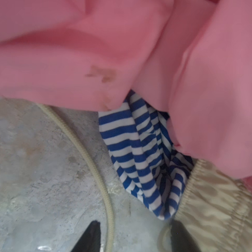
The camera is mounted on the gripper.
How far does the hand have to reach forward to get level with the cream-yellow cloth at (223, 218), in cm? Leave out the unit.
2.2
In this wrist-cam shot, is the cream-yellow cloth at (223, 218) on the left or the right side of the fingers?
right
